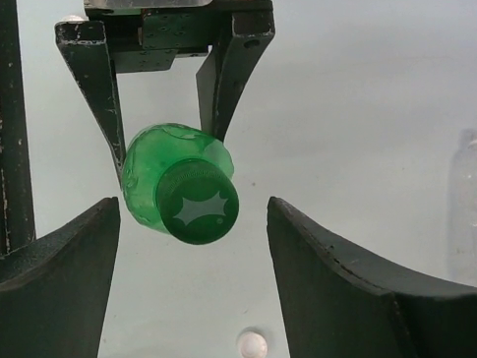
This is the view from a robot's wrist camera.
Would a camera move just long enough to touch the white cap at pixel (x=253, y=344) be too short to touch the green cap at pixel (x=196, y=197)?
No
If depth keying removed only the more distant of the green cap at pixel (x=196, y=197) and the white cap at pixel (x=253, y=344), would the white cap at pixel (x=253, y=344) disappear from the picture?
Yes
In image pixel coordinates, with x growing rightward, does the green bottle at pixel (x=178, y=190) have a smaller x value than the white cap at pixel (x=253, y=344)?
Yes
Someone behind the camera has a finger on the white cap at pixel (x=253, y=344). Should I tell them to slide it right or left to reach the green bottle at pixel (x=178, y=190)?
Left
